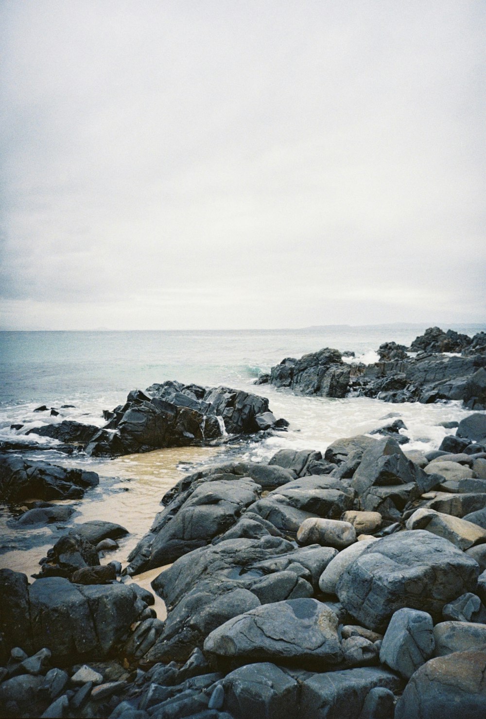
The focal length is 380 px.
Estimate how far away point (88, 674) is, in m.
3.512
